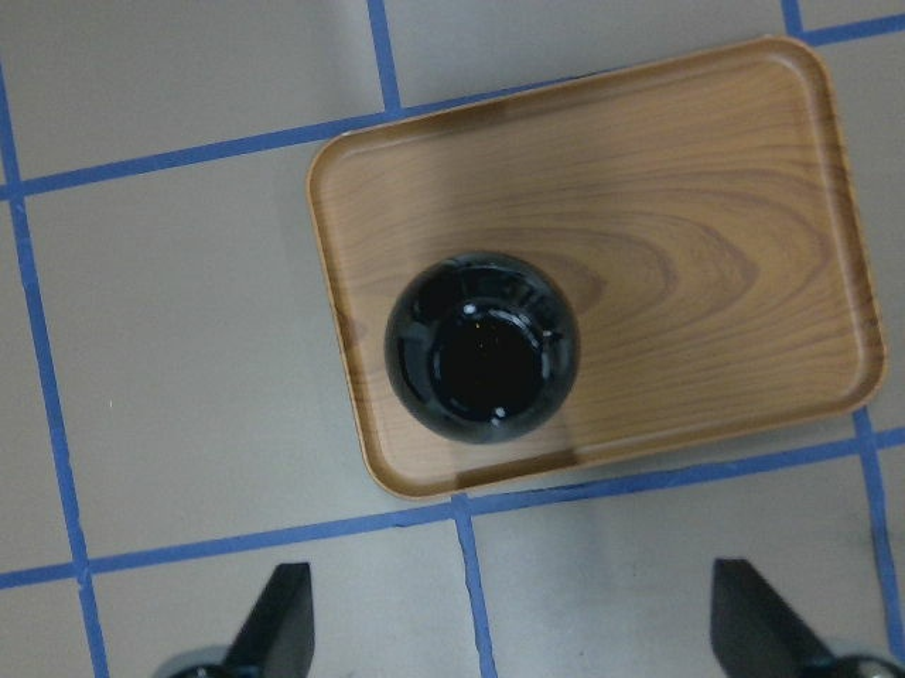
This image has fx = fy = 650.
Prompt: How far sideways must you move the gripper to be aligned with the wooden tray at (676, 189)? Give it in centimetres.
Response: right: 11.9

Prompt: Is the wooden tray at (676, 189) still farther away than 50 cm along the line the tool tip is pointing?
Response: No

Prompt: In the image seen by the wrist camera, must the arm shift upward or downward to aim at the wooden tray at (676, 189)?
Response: up

